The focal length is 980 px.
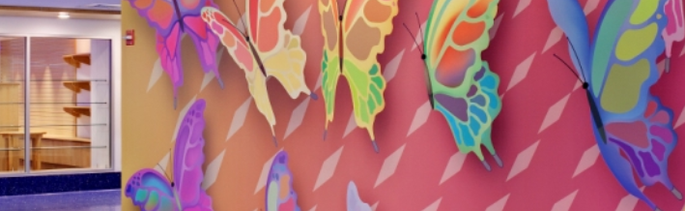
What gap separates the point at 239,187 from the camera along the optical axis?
619cm

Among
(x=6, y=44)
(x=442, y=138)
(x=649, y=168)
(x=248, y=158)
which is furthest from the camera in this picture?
(x=6, y=44)

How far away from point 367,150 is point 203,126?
146 centimetres

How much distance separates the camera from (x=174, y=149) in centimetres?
666

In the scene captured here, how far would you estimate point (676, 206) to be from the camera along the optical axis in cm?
418

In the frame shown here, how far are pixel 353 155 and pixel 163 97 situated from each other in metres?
1.83

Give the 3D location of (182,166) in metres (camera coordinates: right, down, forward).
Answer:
(-1.09, 0.42, 6.60)

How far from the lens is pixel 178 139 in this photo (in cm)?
662

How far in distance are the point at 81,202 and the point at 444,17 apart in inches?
312

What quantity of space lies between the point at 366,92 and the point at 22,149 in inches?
345

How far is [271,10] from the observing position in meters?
5.88

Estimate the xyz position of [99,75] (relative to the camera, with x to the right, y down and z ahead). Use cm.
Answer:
(-338, -41, 1337)

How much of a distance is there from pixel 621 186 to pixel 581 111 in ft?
1.22

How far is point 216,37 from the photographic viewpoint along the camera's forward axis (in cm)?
627

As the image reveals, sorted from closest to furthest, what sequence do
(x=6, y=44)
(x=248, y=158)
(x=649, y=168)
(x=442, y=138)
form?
(x=649, y=168) < (x=442, y=138) < (x=248, y=158) < (x=6, y=44)

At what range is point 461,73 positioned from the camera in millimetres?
4895

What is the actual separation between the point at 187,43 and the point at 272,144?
1046 mm

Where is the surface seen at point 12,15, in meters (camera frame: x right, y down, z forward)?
(-4.30, -1.18, 12.41)

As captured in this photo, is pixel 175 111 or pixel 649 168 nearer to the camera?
pixel 649 168

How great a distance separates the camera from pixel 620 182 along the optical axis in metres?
4.34

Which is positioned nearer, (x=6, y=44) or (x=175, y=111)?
(x=175, y=111)

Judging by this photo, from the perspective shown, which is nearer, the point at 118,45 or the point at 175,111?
the point at 175,111

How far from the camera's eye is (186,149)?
21.5 ft
